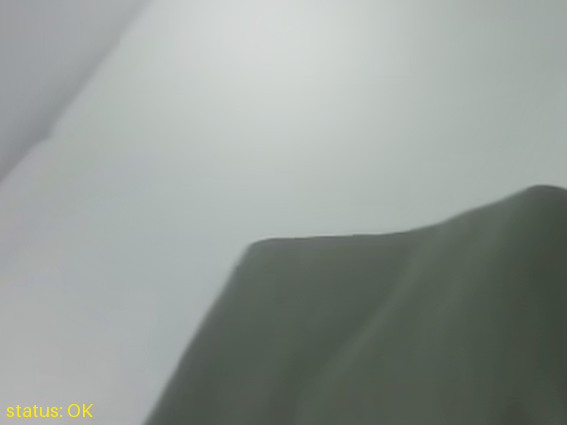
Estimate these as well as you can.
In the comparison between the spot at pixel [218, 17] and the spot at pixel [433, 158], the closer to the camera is the spot at pixel [433, 158].
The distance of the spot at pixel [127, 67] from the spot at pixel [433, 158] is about 46.6 centimeters.
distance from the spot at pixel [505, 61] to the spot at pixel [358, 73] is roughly 11.9 centimeters
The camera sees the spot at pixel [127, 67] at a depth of 93.9 centimeters.
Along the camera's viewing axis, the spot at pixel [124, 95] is 89.9 centimeters out.
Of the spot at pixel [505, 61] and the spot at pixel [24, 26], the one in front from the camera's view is the spot at pixel [505, 61].
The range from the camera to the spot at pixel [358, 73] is 64.8 centimeters.
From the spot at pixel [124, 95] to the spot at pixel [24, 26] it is 14.3 centimeters.
